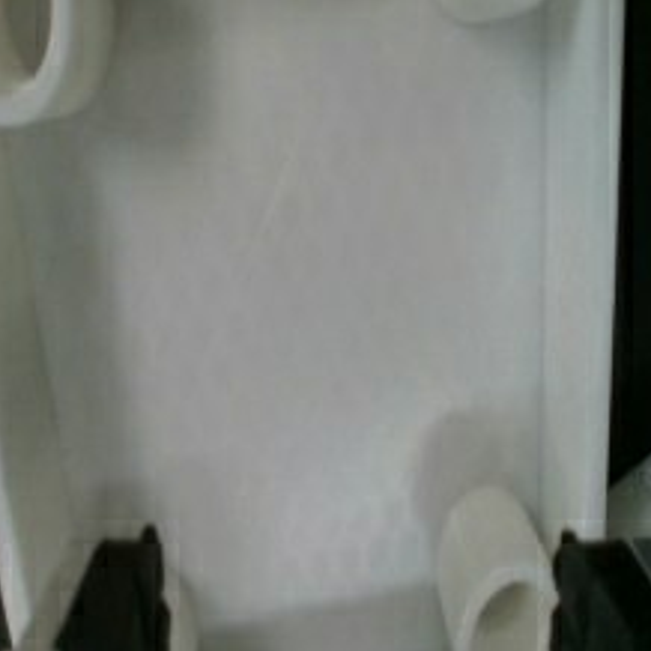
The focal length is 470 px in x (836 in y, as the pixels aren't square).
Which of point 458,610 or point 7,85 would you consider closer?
point 7,85

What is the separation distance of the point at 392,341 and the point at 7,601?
117mm

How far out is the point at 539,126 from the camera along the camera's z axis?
0.139 meters

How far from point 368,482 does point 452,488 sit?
2.8 cm

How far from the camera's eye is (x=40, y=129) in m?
0.134

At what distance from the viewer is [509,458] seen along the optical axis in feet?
0.519

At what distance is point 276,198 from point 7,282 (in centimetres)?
7.5

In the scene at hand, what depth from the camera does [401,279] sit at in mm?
146

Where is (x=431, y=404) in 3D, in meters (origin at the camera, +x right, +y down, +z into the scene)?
(0.035, 0.015, 0.154)

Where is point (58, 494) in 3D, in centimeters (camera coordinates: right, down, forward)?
(-8.3, 2.9, 14.7)

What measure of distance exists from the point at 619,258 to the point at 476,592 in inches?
2.90

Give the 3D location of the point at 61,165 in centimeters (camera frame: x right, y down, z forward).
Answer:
(-7.5, -2.6, 13.5)

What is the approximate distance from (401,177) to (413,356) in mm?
33

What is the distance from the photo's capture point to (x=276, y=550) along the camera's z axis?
0.160 metres

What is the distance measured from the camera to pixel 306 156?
5.45 inches

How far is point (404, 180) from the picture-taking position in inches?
5.54

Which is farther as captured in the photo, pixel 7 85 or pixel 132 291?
pixel 132 291

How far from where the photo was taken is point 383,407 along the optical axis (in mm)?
153

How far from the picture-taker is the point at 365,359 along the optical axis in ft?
0.492

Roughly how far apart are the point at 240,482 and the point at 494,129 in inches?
3.95
